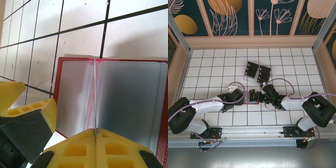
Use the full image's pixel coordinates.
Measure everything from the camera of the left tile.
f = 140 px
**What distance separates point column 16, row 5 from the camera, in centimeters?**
Point column 16, row 5 appears at a camera distance of 42 cm.

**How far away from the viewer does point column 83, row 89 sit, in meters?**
From the viewpoint of this photo, point column 83, row 89 is 0.17 m away.

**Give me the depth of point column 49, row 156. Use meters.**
From where the picture was taken, point column 49, row 156 is about 0.06 m away.

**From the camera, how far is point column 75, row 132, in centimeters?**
In camera coordinates, point column 75, row 132 has a depth of 17 cm.

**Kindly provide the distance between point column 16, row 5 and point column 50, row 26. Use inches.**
Straight-line distance, point column 16, row 5 to point column 50, row 26: 10 in.

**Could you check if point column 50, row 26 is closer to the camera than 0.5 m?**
Yes.

